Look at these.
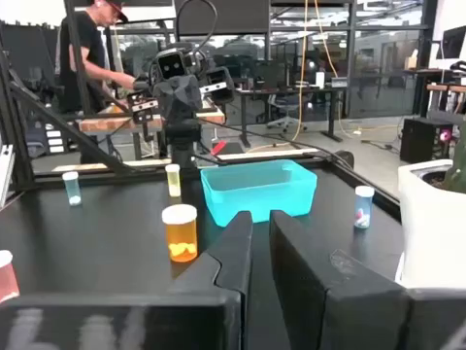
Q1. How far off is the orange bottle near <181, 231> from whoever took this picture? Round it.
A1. Looks like 41 cm.

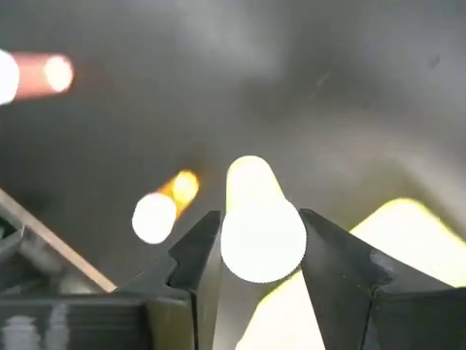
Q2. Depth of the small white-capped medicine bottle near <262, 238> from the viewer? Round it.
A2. About 9 cm.

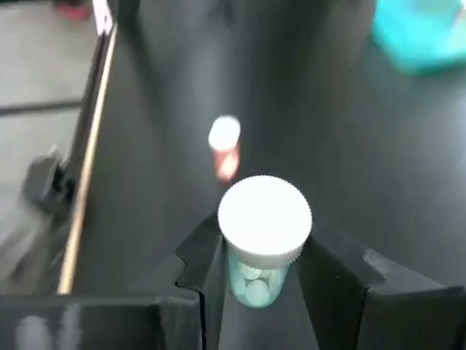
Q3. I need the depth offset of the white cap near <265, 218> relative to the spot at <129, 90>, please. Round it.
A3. -34 cm.

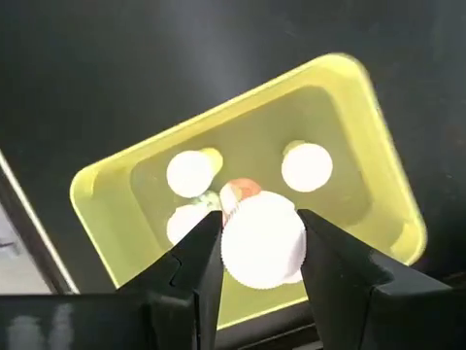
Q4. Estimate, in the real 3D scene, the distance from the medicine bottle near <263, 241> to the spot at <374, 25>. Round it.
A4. Approximately 19 cm.

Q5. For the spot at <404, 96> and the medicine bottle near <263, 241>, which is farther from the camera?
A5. The spot at <404, 96>, it's more distant.

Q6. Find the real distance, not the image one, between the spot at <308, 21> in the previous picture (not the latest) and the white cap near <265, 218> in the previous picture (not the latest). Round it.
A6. That's roughly 50 cm.

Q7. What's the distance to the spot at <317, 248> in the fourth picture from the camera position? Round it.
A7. I'd say 9 cm.

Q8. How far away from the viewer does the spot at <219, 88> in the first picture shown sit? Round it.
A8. 56 cm or so.

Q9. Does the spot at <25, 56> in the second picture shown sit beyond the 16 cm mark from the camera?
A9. Yes.

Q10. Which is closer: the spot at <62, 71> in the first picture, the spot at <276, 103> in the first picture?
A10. Pretty sure it's the spot at <62, 71> in the first picture.

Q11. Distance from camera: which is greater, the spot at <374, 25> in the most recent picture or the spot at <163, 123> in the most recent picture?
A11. The spot at <163, 123> in the most recent picture.

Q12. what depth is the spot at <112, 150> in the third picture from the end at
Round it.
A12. Roughly 28 cm from the viewpoint.

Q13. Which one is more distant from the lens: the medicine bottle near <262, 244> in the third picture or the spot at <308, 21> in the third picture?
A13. Farther: the spot at <308, 21> in the third picture

